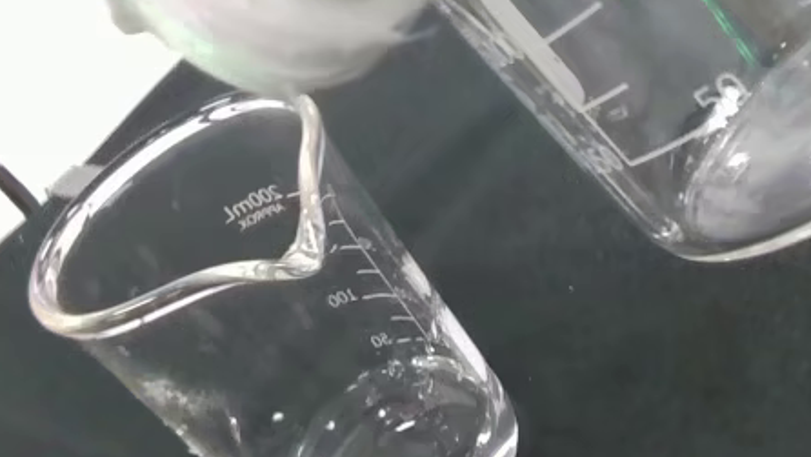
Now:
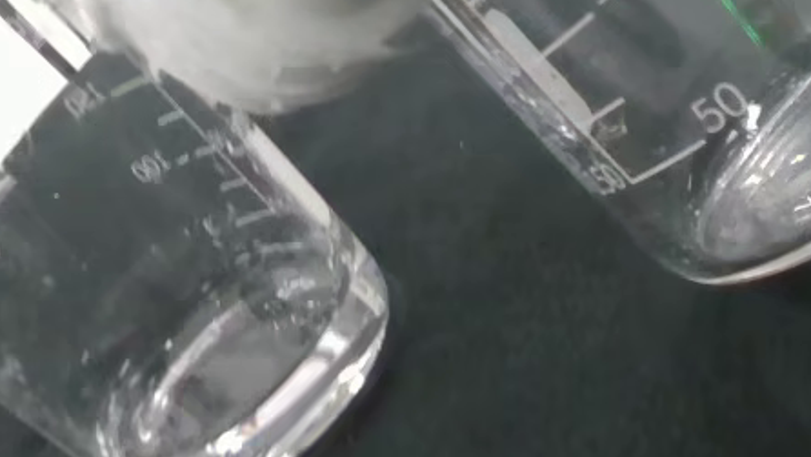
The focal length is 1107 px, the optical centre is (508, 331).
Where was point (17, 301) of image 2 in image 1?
[278, 435]
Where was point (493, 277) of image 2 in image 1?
[607, 423]
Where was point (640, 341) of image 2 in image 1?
out of view
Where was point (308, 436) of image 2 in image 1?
out of view
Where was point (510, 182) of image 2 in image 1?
[617, 333]
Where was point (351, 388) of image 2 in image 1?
out of view
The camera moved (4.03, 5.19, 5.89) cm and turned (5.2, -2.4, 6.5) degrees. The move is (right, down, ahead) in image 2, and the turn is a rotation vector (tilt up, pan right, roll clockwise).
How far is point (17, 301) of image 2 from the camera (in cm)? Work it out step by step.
In image 1: (278, 435)
Lens distortion: small
Without the rotation = (278, 435) rotated by (-5.2, 2.4, -6.5) degrees = (342, 559)
Disparity in x = 342 - 17 = 325 px
Pixels from centre = 342 - 508 = -166 px
Depth = (focal length * move right - pixels from centre * move ahead) / disparity = (1107 * 4.03 - (-166) * 5.89) / 325 = (4461.21 - (-977.74)) / 325 = 5438.95 / 325 = 16.7 cm
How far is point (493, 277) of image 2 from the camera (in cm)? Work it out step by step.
In image 1: (607, 423)
Lens distortion: small
Without the rotation = (607, 423) rotated by (-5.2, 2.4, -6.5) degrees = (671, 511)
Disparity in y = 511 - 277 = 234 px
Pixels from centre = 511 - 331 = 180 px
Depth = (focal length * move down - pixels from centre * move ahead) / disparity = (1107 * 5.19 - 180 * 5.89) / 234 = (5745.33 - 1060.2) / 234 = 4685.13 / 234 = 20.0 cm
